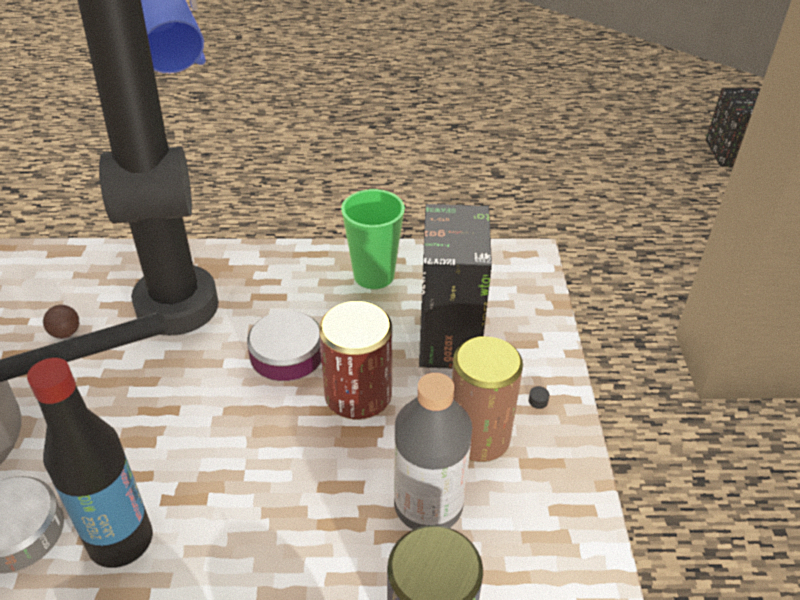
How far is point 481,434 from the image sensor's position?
0.778 m

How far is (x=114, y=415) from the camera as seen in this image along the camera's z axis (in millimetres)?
853

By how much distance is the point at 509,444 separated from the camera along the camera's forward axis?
32.30 inches

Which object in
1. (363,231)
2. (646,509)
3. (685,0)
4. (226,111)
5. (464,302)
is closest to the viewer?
(464,302)

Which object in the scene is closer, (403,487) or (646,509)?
(403,487)

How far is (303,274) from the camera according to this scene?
3.354 feet

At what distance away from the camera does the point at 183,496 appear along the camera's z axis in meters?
0.781

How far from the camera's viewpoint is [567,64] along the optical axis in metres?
3.331

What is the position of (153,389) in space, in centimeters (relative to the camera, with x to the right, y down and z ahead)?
(-27.1, 9.8, 88.0)

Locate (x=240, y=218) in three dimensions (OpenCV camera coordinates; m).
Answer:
(-0.506, -0.259, 2.538)

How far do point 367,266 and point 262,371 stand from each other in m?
0.187

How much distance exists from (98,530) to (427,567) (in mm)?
287

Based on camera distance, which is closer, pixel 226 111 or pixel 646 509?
pixel 646 509

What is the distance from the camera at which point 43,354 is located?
0.777m

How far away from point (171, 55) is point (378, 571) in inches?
32.50

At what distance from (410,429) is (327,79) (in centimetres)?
274.3

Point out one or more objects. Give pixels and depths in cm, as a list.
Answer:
- cup (373, 240): 93.8 cm
- can (356, 359): 78.2 cm

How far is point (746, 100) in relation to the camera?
8.827 ft
